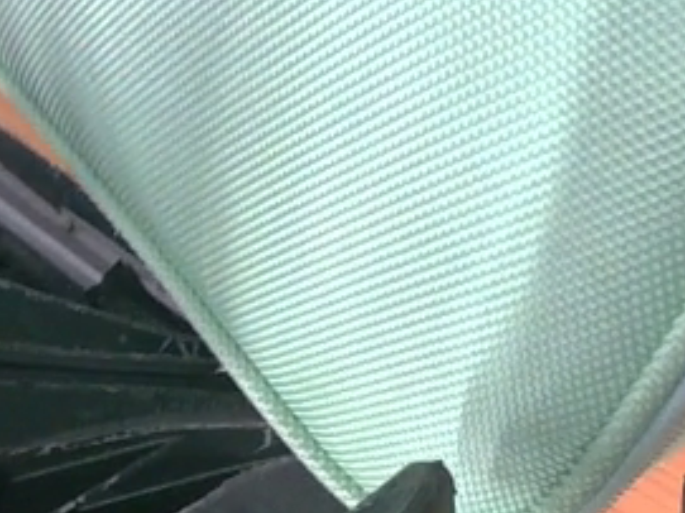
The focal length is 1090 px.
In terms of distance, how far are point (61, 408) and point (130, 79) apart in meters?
0.057

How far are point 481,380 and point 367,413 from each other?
0.025m

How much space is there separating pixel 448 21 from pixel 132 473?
0.119 meters

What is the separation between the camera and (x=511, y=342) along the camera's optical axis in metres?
0.146

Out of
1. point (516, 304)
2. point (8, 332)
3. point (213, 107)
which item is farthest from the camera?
point (8, 332)

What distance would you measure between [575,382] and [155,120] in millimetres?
91

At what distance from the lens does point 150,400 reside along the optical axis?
208mm

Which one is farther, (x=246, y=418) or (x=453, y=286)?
(x=246, y=418)

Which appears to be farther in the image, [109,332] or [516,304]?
[109,332]

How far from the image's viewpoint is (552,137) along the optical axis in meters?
0.136

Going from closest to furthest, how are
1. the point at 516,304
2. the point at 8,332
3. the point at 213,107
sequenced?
the point at 516,304 → the point at 213,107 → the point at 8,332

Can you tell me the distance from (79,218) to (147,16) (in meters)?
0.292

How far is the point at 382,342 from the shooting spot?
0.165 meters

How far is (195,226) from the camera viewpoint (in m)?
0.196

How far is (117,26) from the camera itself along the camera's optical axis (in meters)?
0.199

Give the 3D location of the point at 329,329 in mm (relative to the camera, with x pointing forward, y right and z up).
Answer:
(174, -1, -12)

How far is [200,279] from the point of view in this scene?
199mm

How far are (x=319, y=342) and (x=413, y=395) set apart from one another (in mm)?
21

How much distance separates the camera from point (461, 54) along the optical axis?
14.6cm

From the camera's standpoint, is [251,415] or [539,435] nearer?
[539,435]

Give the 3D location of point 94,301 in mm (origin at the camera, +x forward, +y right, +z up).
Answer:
(452, -92, -19)

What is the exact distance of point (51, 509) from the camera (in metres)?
0.218

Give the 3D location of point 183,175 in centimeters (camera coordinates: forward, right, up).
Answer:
(19.5, -2.5, 1.3)
